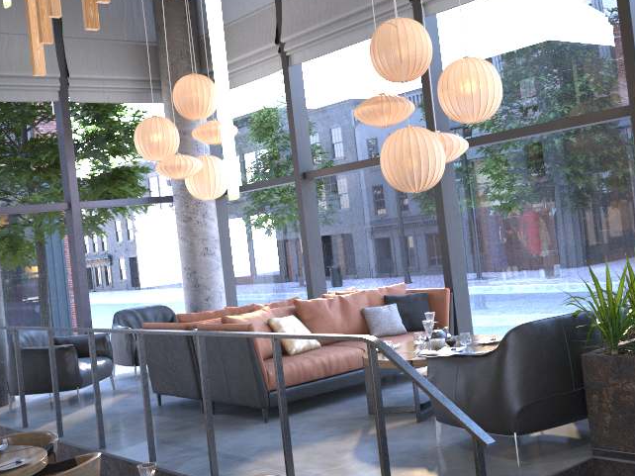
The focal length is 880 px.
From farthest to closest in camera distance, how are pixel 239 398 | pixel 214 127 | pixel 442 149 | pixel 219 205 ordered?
pixel 219 205 > pixel 214 127 > pixel 239 398 > pixel 442 149

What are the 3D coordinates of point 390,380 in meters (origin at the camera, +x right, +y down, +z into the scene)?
(0.64, 1.25, 7.74)

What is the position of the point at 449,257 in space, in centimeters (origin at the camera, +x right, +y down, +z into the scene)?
(119, 18, 786)

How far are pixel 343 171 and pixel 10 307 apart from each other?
450 inches

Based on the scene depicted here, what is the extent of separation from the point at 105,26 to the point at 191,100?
2.31 meters

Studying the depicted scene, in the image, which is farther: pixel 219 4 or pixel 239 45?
pixel 239 45

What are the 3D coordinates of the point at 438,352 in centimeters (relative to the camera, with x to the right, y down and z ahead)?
(70, 66, 508)

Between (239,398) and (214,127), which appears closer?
(239,398)

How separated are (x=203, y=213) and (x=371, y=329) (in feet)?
11.9

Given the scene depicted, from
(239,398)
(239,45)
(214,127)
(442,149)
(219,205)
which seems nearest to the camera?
(442,149)

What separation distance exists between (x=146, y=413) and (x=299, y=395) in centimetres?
137

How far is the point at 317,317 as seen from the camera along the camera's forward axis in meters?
7.57

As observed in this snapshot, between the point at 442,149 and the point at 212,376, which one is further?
the point at 212,376

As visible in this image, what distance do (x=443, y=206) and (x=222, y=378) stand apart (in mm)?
2523

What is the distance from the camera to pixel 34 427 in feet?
24.8

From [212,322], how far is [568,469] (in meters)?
3.43

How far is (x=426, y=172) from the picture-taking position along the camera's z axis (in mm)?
6087

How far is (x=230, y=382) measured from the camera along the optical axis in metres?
6.79

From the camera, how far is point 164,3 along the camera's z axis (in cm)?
1052

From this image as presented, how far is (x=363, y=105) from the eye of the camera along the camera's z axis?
21.4 ft

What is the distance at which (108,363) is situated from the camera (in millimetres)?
8960

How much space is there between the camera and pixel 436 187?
7905 mm

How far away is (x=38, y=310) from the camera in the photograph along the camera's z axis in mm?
18480
